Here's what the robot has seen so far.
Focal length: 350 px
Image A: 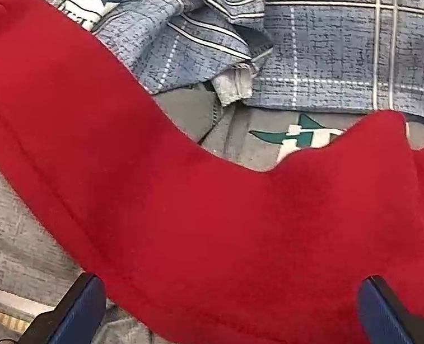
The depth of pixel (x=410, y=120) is 263 mm.
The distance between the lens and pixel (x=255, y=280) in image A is 150 mm.
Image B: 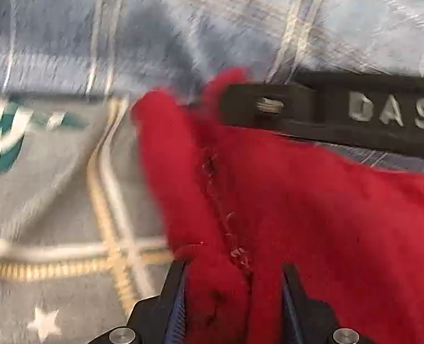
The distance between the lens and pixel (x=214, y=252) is 140 mm.
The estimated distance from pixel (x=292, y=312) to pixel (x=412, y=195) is 248 mm.
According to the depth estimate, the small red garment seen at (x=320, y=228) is 178 mm from the camera.
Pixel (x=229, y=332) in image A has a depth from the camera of 133 mm.
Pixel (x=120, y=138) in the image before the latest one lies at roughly 196 mm from the camera.
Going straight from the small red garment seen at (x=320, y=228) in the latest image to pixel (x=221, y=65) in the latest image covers 139 mm.
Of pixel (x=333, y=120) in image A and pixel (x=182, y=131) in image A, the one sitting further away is pixel (x=333, y=120) in image A.
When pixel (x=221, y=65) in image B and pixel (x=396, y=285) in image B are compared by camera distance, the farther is pixel (x=221, y=65) in image B.
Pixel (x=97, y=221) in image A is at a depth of 173 mm.
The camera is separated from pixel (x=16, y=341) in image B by 110 mm.
